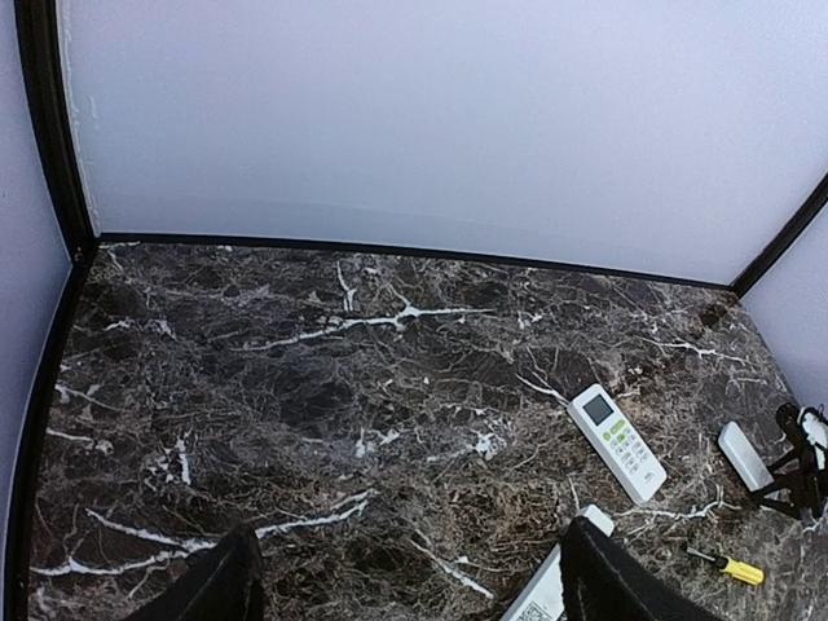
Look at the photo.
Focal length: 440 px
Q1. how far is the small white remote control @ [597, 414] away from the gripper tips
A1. Around 402 mm

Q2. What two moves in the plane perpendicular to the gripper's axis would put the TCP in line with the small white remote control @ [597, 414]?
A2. Right by 203 mm; down by 189 mm

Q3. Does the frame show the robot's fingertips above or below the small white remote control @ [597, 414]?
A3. Below

